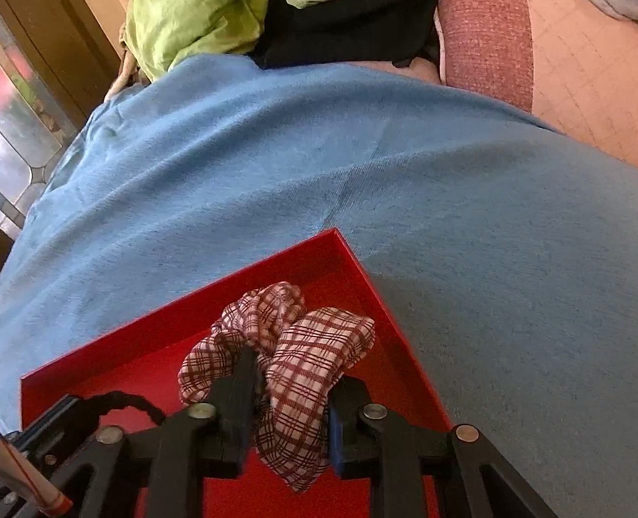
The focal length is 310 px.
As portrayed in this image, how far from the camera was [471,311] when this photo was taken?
151 millimetres

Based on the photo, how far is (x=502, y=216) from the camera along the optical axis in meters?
0.18

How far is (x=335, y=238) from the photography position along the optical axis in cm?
15.2

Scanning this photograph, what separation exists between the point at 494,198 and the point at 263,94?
218mm

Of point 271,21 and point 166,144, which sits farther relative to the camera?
point 271,21

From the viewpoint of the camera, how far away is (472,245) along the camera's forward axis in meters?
0.17

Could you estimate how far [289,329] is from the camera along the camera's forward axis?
0.11 meters

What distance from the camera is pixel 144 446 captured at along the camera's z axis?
2.37 inches

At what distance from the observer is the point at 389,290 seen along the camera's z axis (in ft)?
0.55

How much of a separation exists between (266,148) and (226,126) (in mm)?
47

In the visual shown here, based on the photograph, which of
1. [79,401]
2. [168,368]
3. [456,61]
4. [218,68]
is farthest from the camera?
[218,68]

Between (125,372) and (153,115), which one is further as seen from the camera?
(153,115)

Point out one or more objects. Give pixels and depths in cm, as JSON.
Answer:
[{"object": "red-and-white plaid scrunchie", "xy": [289, 353], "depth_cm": 9.6}]

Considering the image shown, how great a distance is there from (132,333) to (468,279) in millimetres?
193

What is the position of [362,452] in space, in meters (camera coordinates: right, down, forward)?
(0.012, 0.049, 0.066)

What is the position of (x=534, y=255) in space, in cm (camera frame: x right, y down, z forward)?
(13.8, -0.4, 16.0)

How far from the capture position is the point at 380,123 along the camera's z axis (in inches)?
9.65

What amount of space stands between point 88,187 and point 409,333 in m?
0.35
